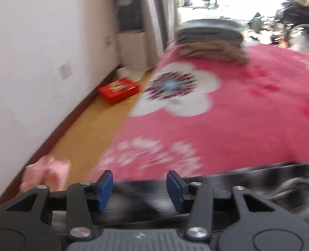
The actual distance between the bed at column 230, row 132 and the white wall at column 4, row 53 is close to 91.9 centimeters.
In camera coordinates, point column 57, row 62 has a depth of 100.0 centimeters.
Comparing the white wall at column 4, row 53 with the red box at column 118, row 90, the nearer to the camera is the white wall.
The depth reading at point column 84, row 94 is 128.3 centimeters.
